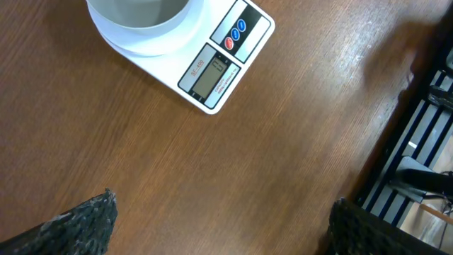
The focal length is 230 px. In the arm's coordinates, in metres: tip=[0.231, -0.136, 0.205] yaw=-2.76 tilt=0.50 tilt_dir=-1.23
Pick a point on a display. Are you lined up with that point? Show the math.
Display: at (205, 84)
Going straight down, the gripper lands at: (222, 160)
Offset right in the picture ≈ -0.023 m
Offset up in the picture ≈ 0.098 m
Picture right, in the arm's axes = (cos(yaw), sin(yaw)) = (cos(-2.76), sin(-2.76)) = (-0.928, -0.372)
Picture up, in the arm's axes = (-sin(yaw), cos(yaw)) = (0.372, -0.928)
Move = offset right × picture right + offset up × picture up = -0.023 × (-0.928, -0.372) + 0.098 × (0.372, -0.928) = (0.058, -0.082) m
Goal = tip + move = (0.231, -0.136) + (0.058, -0.082) = (0.289, -0.218) m
Distance to move = √(0.058² + (-0.082)²) = 0.100 m
Lined up (within 0.02 m)? 0.100 ≥ 0.02, so no
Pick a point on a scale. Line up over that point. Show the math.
Scale: at (199, 57)
Going straight down, the gripper lands at: (222, 160)
Offset right in the picture ≈ -0.031 m
Offset up in the picture ≈ 0.131 m
Picture right, in the arm's axes = (cos(yaw), sin(yaw)) = (cos(-2.76), sin(-2.76)) = (-0.928, -0.372)
Picture up, in the arm's axes = (-sin(yaw), cos(yaw)) = (0.372, -0.928)
Move = offset right × picture right + offset up × picture up = -0.031 × (-0.928, -0.372) + 0.131 × (0.372, -0.928) = (0.078, -0.110) m
Goal = tip + move = (0.231, -0.136) + (0.078, -0.110) = (0.309, -0.246) m
Distance to move = √(0.078² + (-0.110)²) = 0.135 m
Lined up already (within 0.02 m)? 0.135 ≥ 0.02, so no
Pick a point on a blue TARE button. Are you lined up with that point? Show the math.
Blue TARE button: at (241, 23)
Going straight down, the gripper lands at: (222, 160)
Offset right in the picture ≈ 0.022 m
Offset up in the picture ≈ 0.179 m
Picture right, in the arm's axes = (cos(yaw), sin(yaw)) = (cos(-2.76), sin(-2.76)) = (-0.928, -0.372)
Picture up, in the arm's axes = (-sin(yaw), cos(yaw)) = (0.372, -0.928)
Move = offset right × picture right + offset up × picture up = 0.022 × (-0.928, -0.372) + 0.179 × (0.372, -0.928) = (0.046, -0.174) m
Goal = tip + move = (0.231, -0.136) + (0.046, -0.174) = (0.277, -0.310) m
Distance to move = √(0.046² + (-0.174)²) = 0.180 m
Lined up (within 0.02 m)? 0.180 ≥ 0.02, so no
